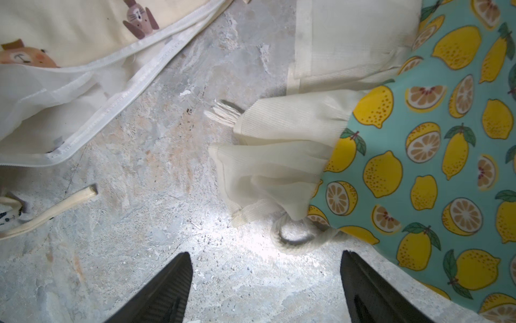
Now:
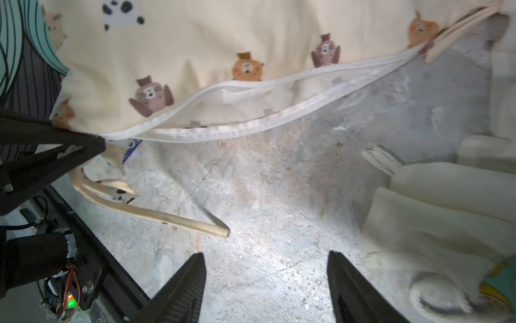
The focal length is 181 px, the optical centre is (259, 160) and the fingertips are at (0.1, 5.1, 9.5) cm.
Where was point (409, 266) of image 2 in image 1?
[267, 212]
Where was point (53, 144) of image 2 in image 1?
out of view
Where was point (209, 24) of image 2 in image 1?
out of view
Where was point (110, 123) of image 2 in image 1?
out of view
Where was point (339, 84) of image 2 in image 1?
[168, 43]
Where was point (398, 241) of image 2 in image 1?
[245, 191]
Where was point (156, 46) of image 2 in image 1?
out of view
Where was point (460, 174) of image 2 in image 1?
[275, 105]
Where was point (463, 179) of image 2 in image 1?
[275, 111]
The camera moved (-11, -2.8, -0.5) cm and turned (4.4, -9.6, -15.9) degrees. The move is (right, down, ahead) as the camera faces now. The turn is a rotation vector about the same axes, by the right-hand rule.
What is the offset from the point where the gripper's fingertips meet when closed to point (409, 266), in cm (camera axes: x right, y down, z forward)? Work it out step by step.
Same point in image 1: (267, 212)
Lens distortion: small
Without the rotation = (267, 212) rotated by (-4.4, 9.6, 15.9) degrees = (281, 233)
Disparity in x = 281 - 409 = -128 px
Pixels from centre = 281 - 259 = 22 px
Depth = (focal length × move right - pixels from centre × move ahead) / disparity = (181 × (-11) - 22 × (-0.5)) / (-128) = (-1991 - (-11)) / (-128) = -1980 / (-128) = 15.5 cm
Right of the camera ≈ 12.9 cm
Down from the camera ≈ 8.5 cm
From the fingertips = (right, down, depth) - fingertips = (12.9, 8.5, 15.5) - (0.1, 5.1, 9.5) = (12.8, 3.4, 6.0) cm
Between the fingers? no
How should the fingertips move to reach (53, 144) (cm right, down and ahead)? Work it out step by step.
Same point in image 1: out of view, so can't triangulate
Depth by eye ≈ 15.1 cm
Right of the camera = (x - centre x) × depth / focal length = (53 - 259) × 15.1 / 181 = -17.2 cm
Down from the camera = (y - centre y) × depth / focal length = (144 - 160) × 15.1 / 181 = -1.3 cm
From the fingertips = (right, down, depth) - fingertips = (-17.2, -1.3, 15.1) - (0.1, 5.1, 9.5) = (-17.3, -6.4, 5.6) cm
Between the fingers? no
